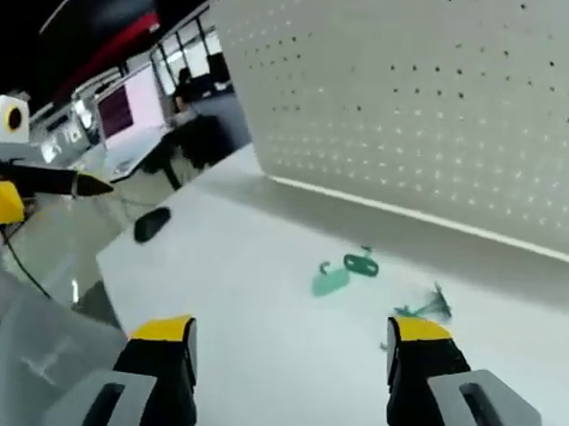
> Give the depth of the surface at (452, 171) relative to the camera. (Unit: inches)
I'd estimate 9.9 inches.
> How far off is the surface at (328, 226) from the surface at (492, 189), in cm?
Roughly 23.2 centimeters in a straight line.
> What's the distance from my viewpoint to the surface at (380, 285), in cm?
I'd say 26.3 centimeters.
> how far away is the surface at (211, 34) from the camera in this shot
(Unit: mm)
The depth is 4044 millimeters.
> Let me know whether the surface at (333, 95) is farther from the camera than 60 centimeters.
no
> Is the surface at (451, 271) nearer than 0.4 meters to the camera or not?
yes
